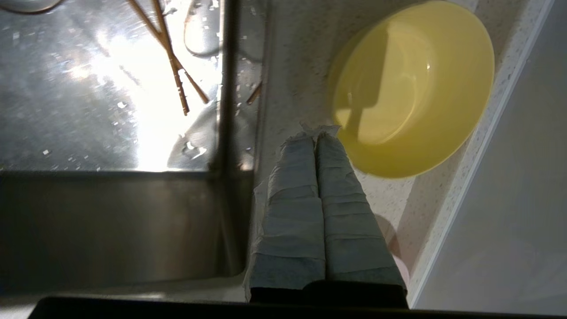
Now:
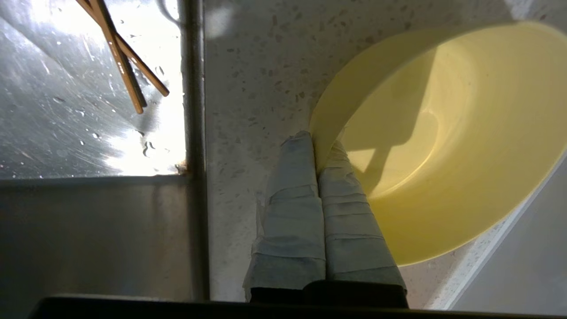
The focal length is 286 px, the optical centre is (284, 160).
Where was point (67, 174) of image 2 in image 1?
[119, 168]
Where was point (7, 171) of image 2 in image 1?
[73, 164]
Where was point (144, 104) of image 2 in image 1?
[188, 109]
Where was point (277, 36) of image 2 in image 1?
[314, 37]
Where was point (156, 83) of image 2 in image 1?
[199, 92]
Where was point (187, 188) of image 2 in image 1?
[217, 183]
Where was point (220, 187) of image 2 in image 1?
[270, 141]
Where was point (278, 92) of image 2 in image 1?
[313, 73]
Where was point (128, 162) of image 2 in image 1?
[169, 159]
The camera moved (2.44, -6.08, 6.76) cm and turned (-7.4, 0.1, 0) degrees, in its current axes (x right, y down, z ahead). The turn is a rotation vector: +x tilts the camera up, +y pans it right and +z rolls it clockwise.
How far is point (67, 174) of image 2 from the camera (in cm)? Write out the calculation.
In image 1: (119, 168)
Lens distortion: small
Corrected for the turn = (119, 168) rotated by (7.4, -0.1, 0) degrees = (118, 131)
Shift in x = 118 − 67 = 51 px
Pixels from centre = 118 − 284 = -166 px
Depth = (focal length × move right − pixels from centre × move ahead) / shift = (286 × 2.44 − (-166) × 6.76) / 51 = (697.84 − (-1122.16)) / 51 = 1820 / 51 = 35.7 cm
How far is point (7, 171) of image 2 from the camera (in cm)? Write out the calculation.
In image 1: (73, 164)
Lens distortion: small
Corrected for the turn = (73, 164) rotated by (7.4, -0.1, 0) degrees = (71, 127)
Shift in x = 71 − 7 = 64 px
Pixels from centre = 71 − 284 = -213 px
Depth = (focal length × move right − pixels from centre × move ahead) / shift = (286 × 2.44 − (-213) × 6.76) / 64 = (697.84 − (-1439.88)) / 64 = 2137.72 / 64 = 33.4 cm
